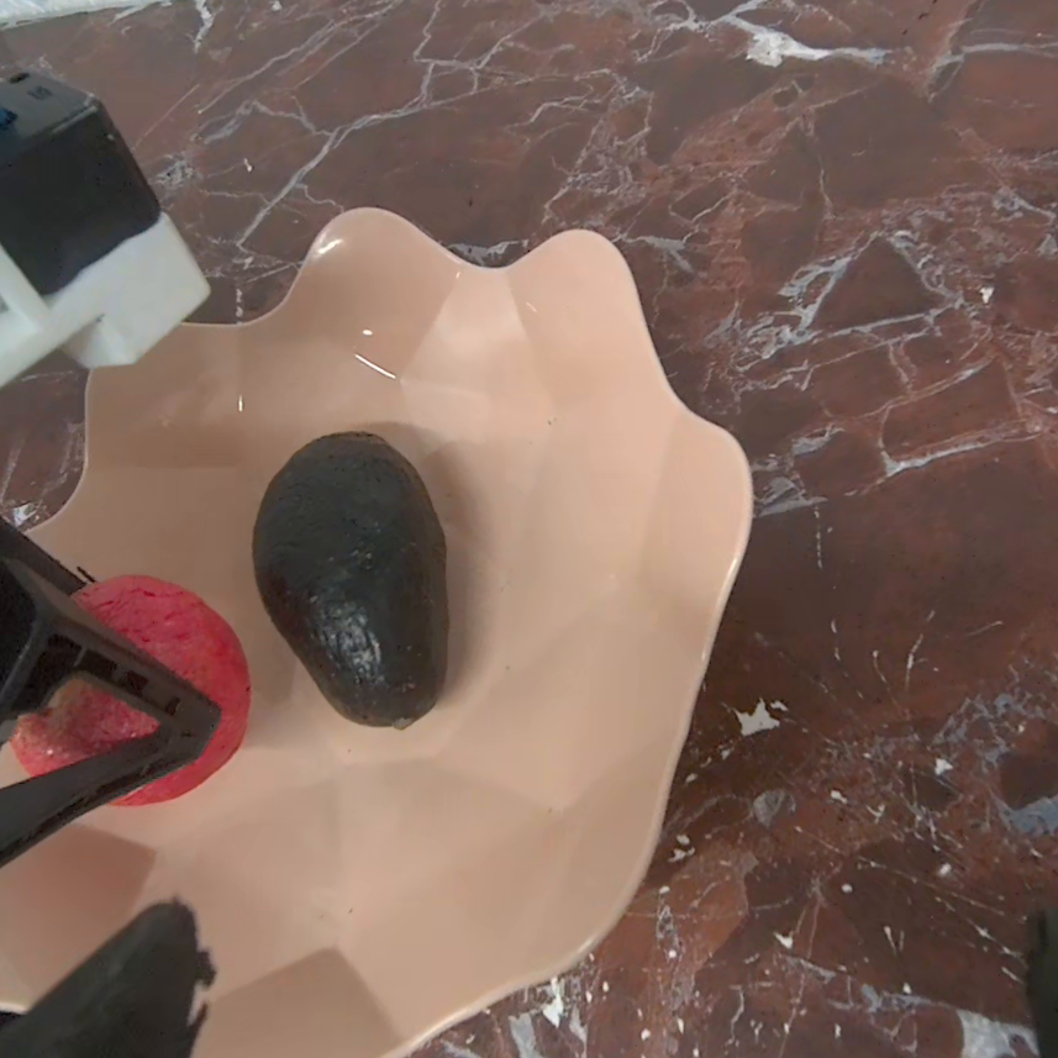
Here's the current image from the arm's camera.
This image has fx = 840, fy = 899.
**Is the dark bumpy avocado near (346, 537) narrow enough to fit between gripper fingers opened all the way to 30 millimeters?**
No.

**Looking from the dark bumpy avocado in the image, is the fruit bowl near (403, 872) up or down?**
down

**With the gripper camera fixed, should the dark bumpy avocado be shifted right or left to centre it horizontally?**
right

